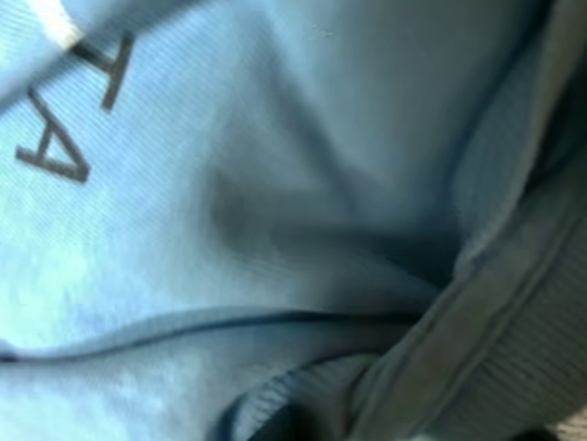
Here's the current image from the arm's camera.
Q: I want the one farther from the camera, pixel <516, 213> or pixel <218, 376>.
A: pixel <218, 376>
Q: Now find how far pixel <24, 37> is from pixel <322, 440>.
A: 7.0 centimetres
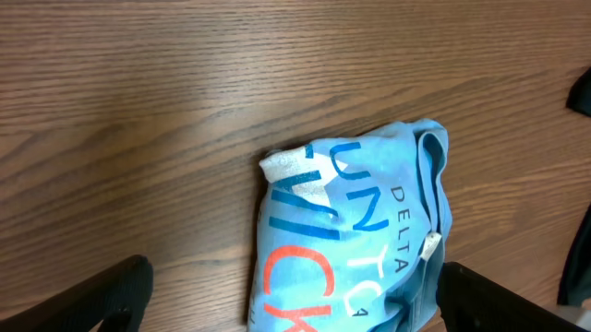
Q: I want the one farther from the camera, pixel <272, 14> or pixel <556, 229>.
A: pixel <556, 229>
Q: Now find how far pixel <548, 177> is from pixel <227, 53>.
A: 42.4 centimetres
